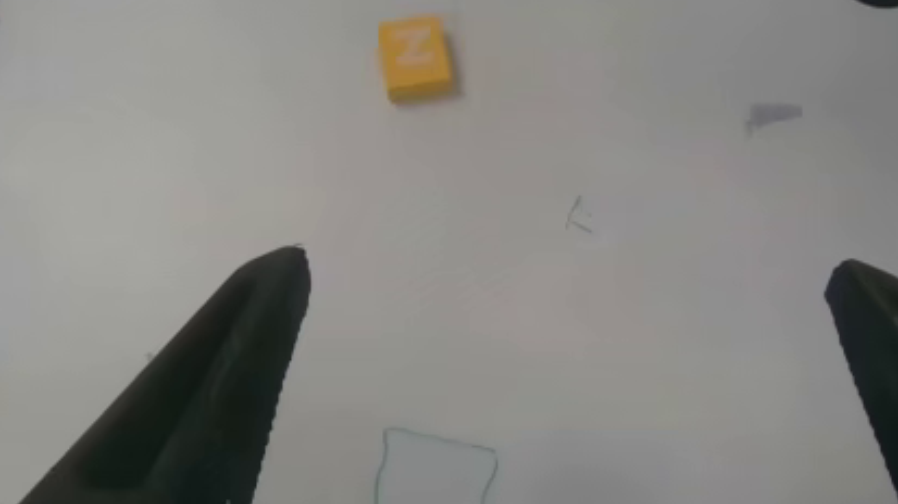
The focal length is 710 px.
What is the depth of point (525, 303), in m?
0.315
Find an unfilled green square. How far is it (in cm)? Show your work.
Location: (435, 494)
Endpoints: (376, 483), (483, 502)
Span in the image = sqrt((483 - 376)^2 + (502 - 483)^2) = 109 px
Actual span: about 4.7 cm
Distance = focal length * actual span / span in the image = 710 * 4.7 / 109 = 30.6 cm
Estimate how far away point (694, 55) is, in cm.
33.2
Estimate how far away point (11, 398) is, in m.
0.293
